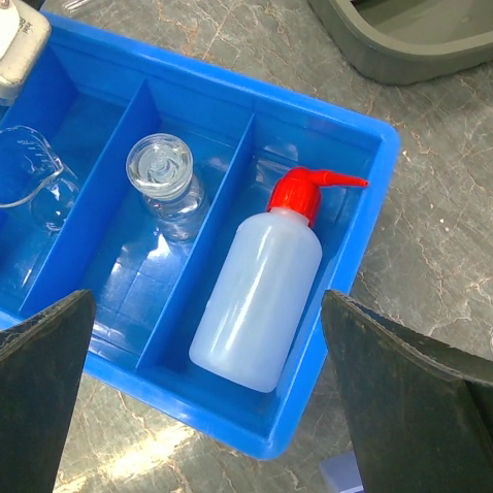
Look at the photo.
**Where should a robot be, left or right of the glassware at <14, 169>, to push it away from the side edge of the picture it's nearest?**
Left

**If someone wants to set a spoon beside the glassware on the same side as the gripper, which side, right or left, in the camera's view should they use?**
Right

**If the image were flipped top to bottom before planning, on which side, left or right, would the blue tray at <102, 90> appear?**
Left

